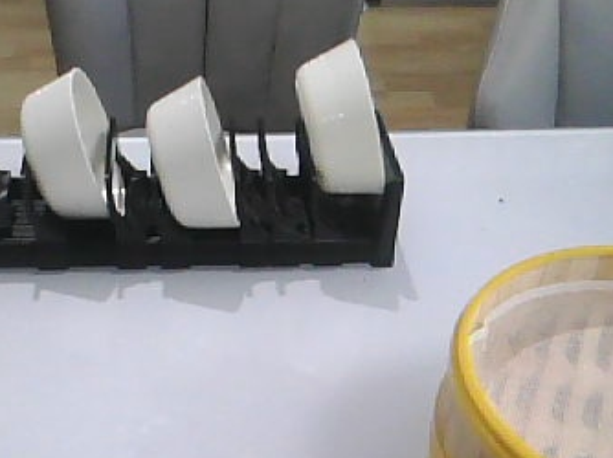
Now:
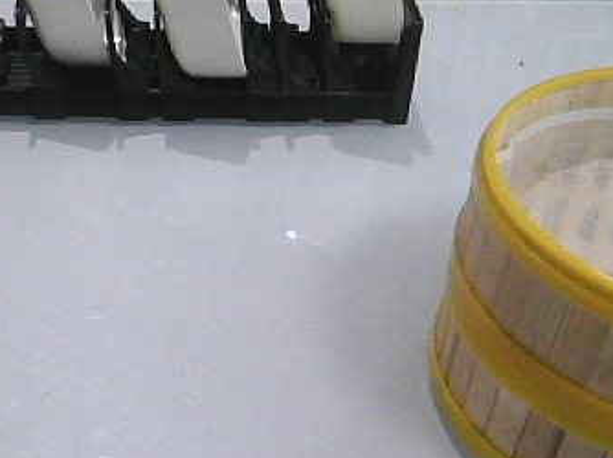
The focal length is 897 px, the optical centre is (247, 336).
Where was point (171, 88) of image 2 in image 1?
[168, 238]
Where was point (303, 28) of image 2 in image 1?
[292, 172]
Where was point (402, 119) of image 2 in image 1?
[388, 263]
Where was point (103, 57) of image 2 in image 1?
[103, 212]
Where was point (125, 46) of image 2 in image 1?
[124, 197]
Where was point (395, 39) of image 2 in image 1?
[379, 191]
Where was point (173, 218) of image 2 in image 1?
[170, 372]
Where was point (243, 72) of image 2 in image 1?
[235, 223]
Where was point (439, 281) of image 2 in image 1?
[425, 433]
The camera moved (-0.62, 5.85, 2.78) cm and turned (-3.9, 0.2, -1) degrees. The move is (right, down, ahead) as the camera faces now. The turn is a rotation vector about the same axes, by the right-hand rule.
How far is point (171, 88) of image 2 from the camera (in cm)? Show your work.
Match in image 1: (168, 238)
Lens distortion: small
With the camera's turn undone = (168, 238) rotated by (3.9, -0.2, 1) degrees = (166, 174)
Disparity in y = 174 − 88 = 86 px
Pixels from centre = 174 − 336 = -162 px
Depth = (focal length × move down − pixels from centre × move ahead) ÷ disparity = (897 × 5.85 − (-162) × 2.78) ÷ 86 = (5247.45 − (-450.36)) ÷ 86 = 5697.81 ÷ 86 = 66.3 cm
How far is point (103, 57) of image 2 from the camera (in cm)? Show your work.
Match in image 1: (103, 212)
Lens distortion: small
With the camera's turn undone = (103, 212) rotated by (3.9, -0.2, 1) degrees = (101, 146)
Disparity in y = 146 − 57 = 89 px
Pixels from centre = 146 − 336 = -190 px
Depth = (focal length × move down − pixels from centre × move ahead) ÷ disparity = (897 × 5.85 − (-190) × 2.78) ÷ 89 = (5247.45 − (-528.2)) ÷ 89 = 5775.65 ÷ 89 = 64.9 cm
